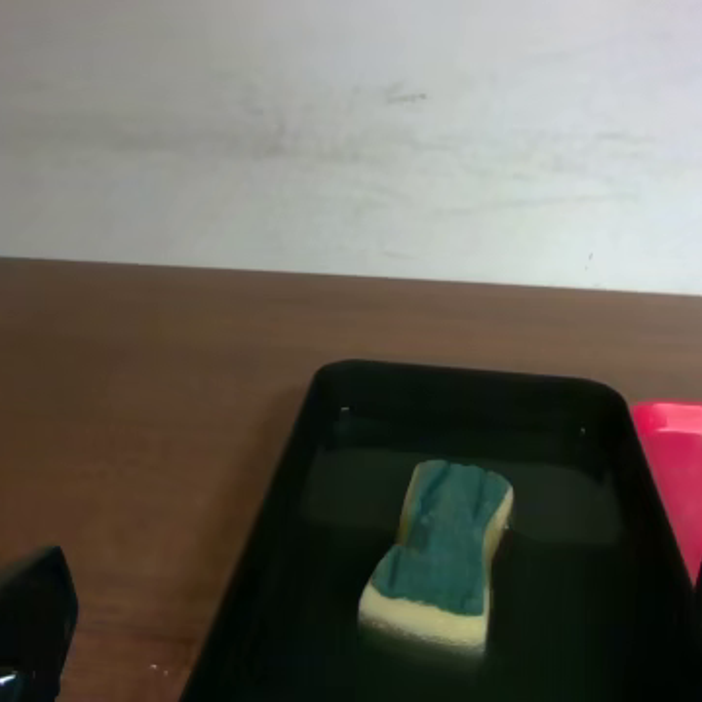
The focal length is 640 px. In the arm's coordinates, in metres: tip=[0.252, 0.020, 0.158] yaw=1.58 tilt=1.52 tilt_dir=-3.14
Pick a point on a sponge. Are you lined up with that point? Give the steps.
Sponge: at (424, 603)
Going straight down, the gripper lands: below the picture
Gap right in the picture ≈ 0.020 m
Gap up in the picture ≈ 0.109 m
Picture right, in the arm's axes = (cos(yaw), sin(yaw)) = (cos(1.58), sin(1.58)) = (-0.009, 1.000)
Picture up, in the arm's axes = (-sin(yaw), cos(yaw)) = (-1.000, -0.009)
Move = gap right * picture right + gap up * picture up = 0.020 * (-0.009, 1.000) + 0.109 * (-1.000, -0.009) = (-0.109, 0.019) m
New position = tip + move = (0.252, 0.020) + (-0.109, 0.019) = (0.143, 0.039) m
Length of the move = sqrt((-0.109)^2 + 0.019^2) = 0.111 m
Lined up (within 0.02 m)? 0.111 >= 0.02, so no
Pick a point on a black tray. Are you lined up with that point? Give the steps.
Black tray: at (589, 636)
Going straight down, the gripper lands: below the picture
Gap right in the picture ≈ 0.094 m
Gap up in the picture ≈ 0.113 m
Picture right, in the arm's axes = (cos(yaw), sin(yaw)) = (cos(1.58), sin(1.58)) = (-0.009, 1.000)
Picture up, in the arm's axes = (-sin(yaw), cos(yaw)) = (-1.000, -0.009)
Move = gap right * picture right + gap up * picture up = 0.094 * (-0.009, 1.000) + 0.113 * (-1.000, -0.009) = (-0.114, 0.093) m
New position = tip + move = (0.252, 0.020) + (-0.114, 0.093) = (0.138, 0.113) m
Length of the move = sqrt((-0.114)^2 + 0.093^2) = 0.147 m
Lined up (within 0.02 m)? 0.147 >= 0.02, so no
